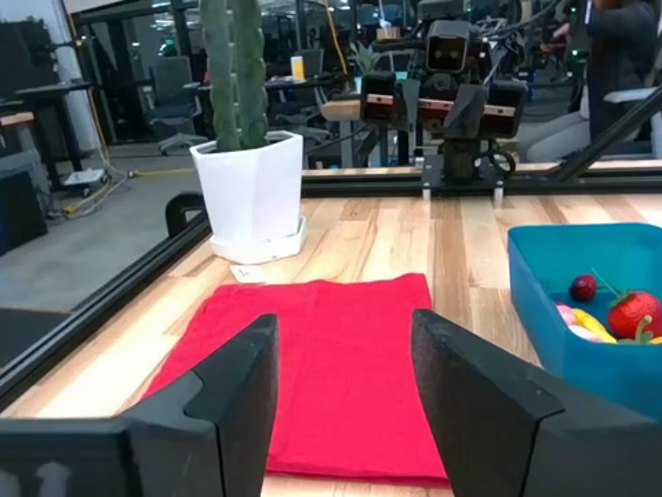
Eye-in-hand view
The distance from the camera to pixel (498, 91) is 0.52m.
Between pixel (51, 113) and pixel (373, 338), the lens is nearest to pixel (373, 338).
In camera coordinates, pixel (264, 344) has a depth of 0.09m.
As the crow flies, pixel (99, 102) to pixel (58, 209) is 1.93m.
The distance from the camera to pixel (61, 300) comes out to 2.20m.
Comparing pixel (58, 209) with pixel (99, 102), the object at greater depth is pixel (99, 102).
